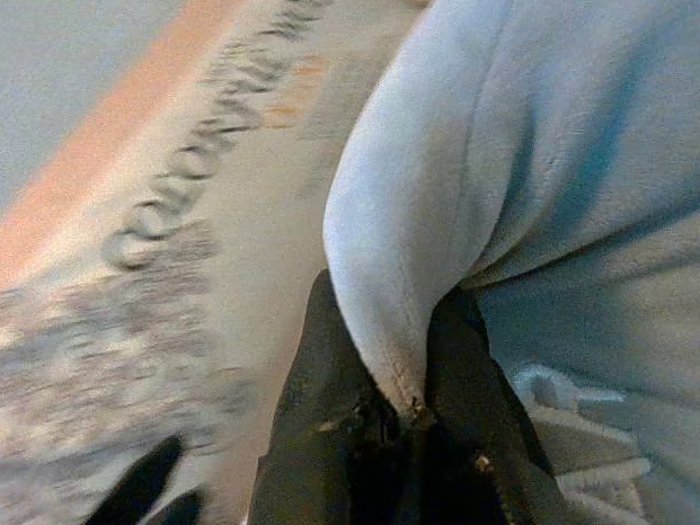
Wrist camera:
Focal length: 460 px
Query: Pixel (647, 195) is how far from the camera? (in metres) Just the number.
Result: 0.083
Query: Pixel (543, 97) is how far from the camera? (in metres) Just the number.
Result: 0.075
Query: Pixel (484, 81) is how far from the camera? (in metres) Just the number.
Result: 0.072
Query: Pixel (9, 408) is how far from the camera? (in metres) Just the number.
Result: 0.497
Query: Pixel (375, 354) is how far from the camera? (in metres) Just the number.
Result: 0.062
